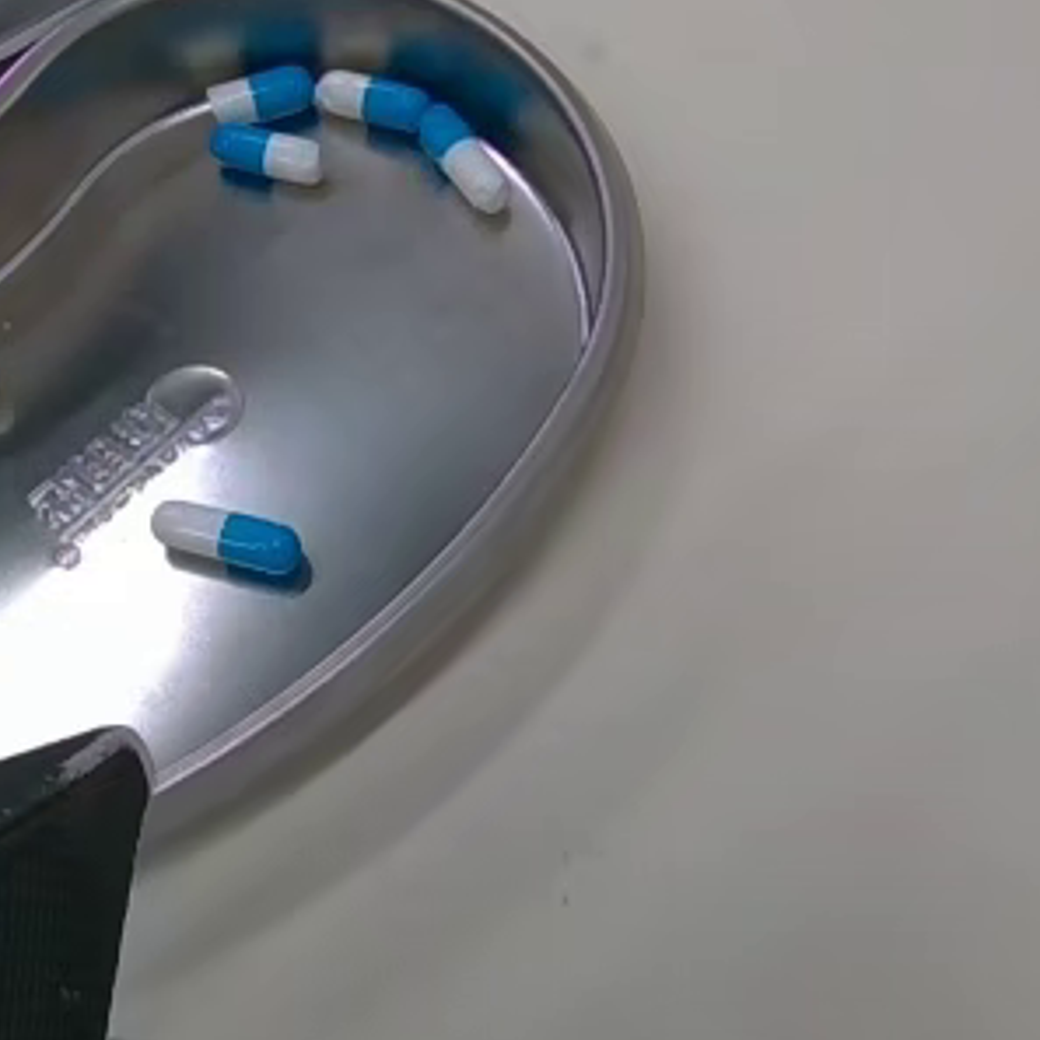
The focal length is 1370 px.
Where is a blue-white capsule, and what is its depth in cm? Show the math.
Pixel: (211, 534)
Opposite edges: (152, 516), (303, 560)
Span in the image = sqrt((303 - 152)^2 + (560 - 516)^2) = 157 px
Actual span: about 2.4 cm
Depth = focal length * actual span / span in the image = 1370 * 2.4 / 157 = 20.9 cm
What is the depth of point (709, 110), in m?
0.241
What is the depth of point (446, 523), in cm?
20.8
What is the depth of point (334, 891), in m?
0.186
